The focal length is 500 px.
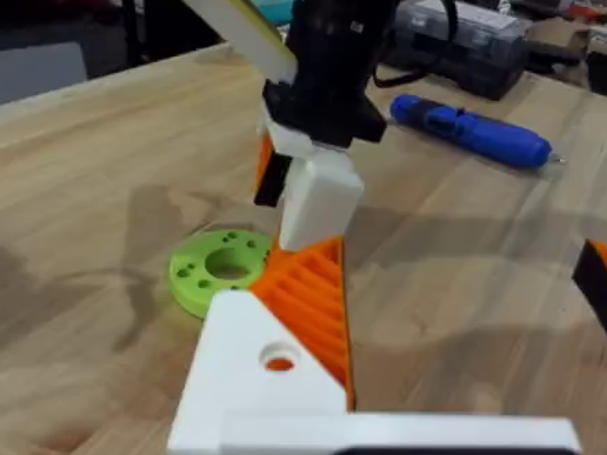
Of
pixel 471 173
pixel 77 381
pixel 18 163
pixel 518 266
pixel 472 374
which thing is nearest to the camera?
pixel 77 381

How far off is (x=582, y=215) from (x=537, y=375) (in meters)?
0.255

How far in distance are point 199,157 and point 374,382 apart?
0.321 metres

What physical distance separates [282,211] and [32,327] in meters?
0.224

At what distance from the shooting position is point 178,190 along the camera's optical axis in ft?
1.622

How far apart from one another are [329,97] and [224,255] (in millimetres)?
166

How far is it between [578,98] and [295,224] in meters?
0.743

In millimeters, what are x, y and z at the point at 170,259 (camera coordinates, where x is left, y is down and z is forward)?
(107, 26, 416)

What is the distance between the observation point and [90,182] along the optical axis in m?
0.492

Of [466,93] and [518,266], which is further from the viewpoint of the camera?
[466,93]

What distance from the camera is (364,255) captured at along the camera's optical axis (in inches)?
17.34

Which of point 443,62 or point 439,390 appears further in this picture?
point 443,62

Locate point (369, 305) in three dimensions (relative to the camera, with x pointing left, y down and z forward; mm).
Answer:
(-52, 62, 392)

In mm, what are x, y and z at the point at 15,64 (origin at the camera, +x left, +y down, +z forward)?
(805, -459, 1488)

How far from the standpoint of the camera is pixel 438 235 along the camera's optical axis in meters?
0.475

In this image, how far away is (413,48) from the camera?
0.808 m

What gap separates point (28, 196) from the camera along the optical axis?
467 mm

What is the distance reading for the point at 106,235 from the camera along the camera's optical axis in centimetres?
43.2

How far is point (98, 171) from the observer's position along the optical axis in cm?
50.8

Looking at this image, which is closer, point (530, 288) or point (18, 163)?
point (530, 288)

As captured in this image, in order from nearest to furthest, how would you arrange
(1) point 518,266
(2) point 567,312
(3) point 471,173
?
1. (2) point 567,312
2. (1) point 518,266
3. (3) point 471,173

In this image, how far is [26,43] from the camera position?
5.210 feet

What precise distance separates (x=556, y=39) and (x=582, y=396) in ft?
4.490
